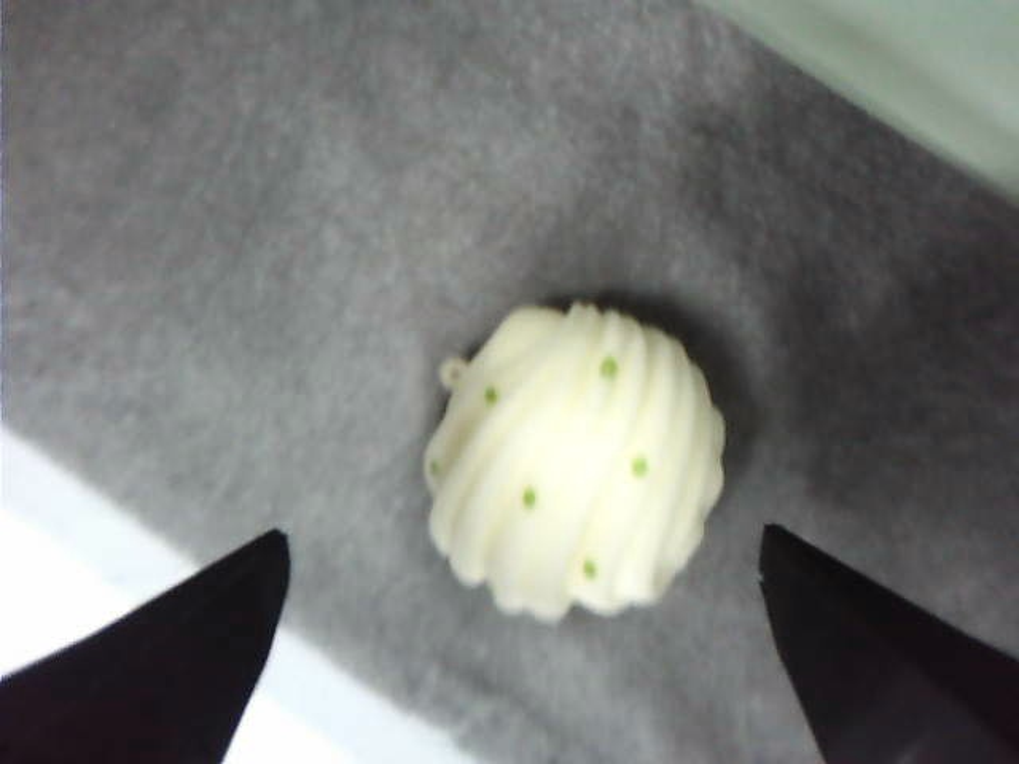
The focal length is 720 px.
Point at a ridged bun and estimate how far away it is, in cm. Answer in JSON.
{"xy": [577, 462], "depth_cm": 12.1}
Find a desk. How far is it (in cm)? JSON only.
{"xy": [241, 241], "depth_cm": 15.1}
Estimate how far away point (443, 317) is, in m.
0.15
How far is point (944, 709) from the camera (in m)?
0.08
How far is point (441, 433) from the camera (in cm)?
13.4
